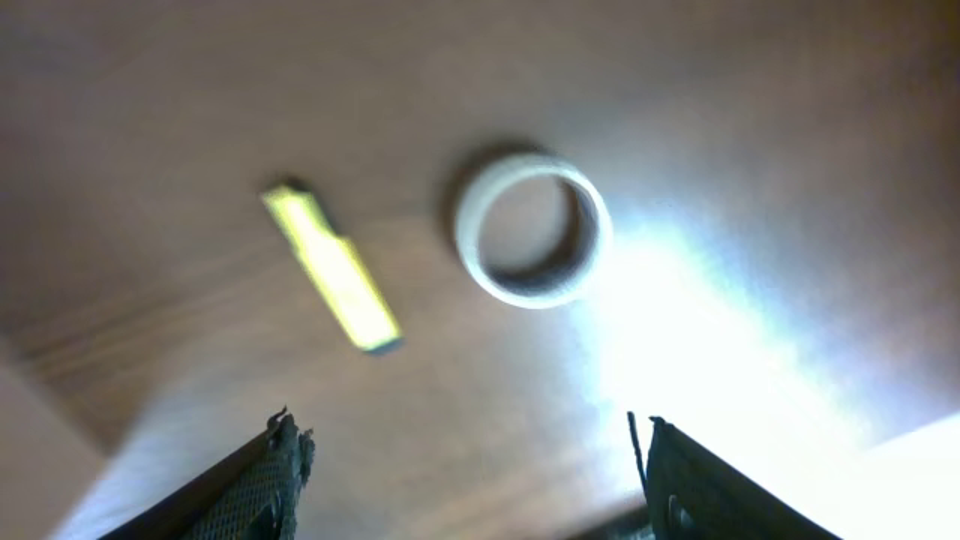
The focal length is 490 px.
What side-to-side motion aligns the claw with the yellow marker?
Left 90 mm.
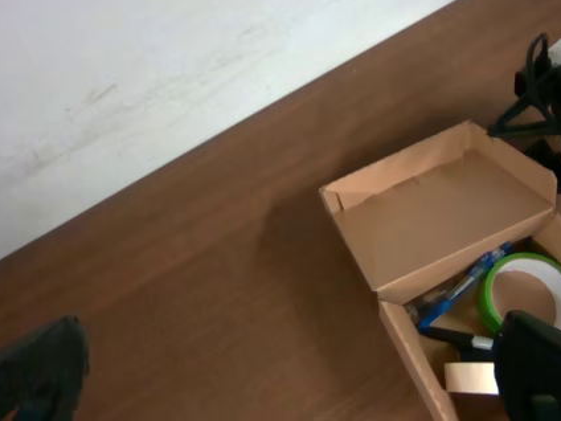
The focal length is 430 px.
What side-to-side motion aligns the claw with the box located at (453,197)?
Right 181 mm.
